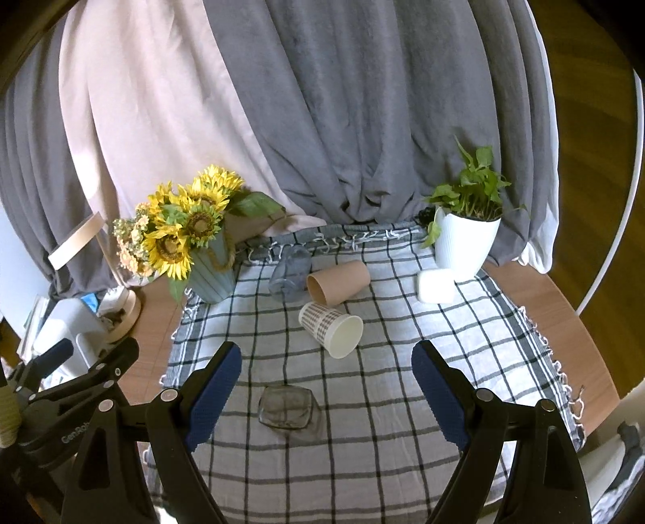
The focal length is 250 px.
### If the brown paper cup near 330,286 stays put and the blue vase is nudged sideways toward it, is the blue vase nudged left or right?
(1) right
(2) left
1

### Seen by the camera, which item is not farther left, the patterned paper cup near 339,331 or the blue vase?
(1) the patterned paper cup
(2) the blue vase
1

### Which vertical line of a 3x3 composition grid lies farther from the white plant pot near 464,242: left or right?
(1) left
(2) right
1

### Mirror this picture across its vertical midline: is the white plant pot near 464,242 now left or right of centre?
(1) left
(2) right
1

